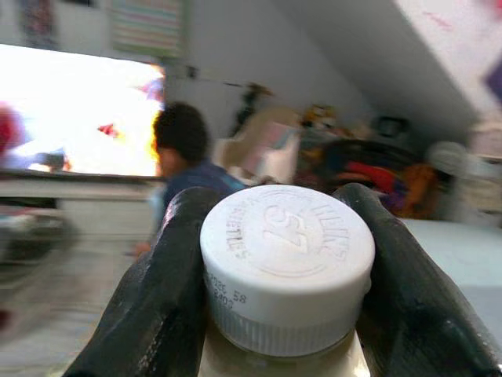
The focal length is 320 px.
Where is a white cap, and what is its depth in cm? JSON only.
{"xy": [288, 253], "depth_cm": 6.1}
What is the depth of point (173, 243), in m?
0.064
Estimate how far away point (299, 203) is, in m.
0.074
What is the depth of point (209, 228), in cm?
6.6
